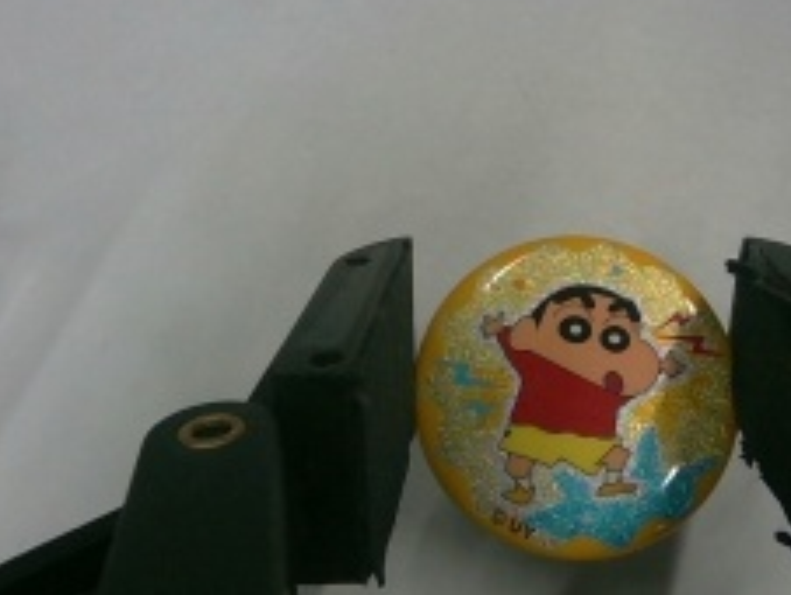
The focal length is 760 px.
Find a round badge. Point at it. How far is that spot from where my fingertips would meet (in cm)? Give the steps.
Where the fingertips would meet: pixel (568, 323), depth ≈ 11.4 cm
Round badge: pixel (572, 365), depth ≈ 8.9 cm
Ahead = object depth - fingertip depth = 8.9 - 11.4 = -2.5 cm
Right of the fingertips ≈ -0.2 cm
Down from the fingertips ≈ 0.3 cm
Distance = sqrt(ahead^2 + right^2 + down^2) = sqrt((-2.5)^2 + (-0.2)^2 + 0.3^2) = 2.5 cm
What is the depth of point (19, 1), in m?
0.168
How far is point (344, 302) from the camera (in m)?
0.085
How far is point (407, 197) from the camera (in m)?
0.145
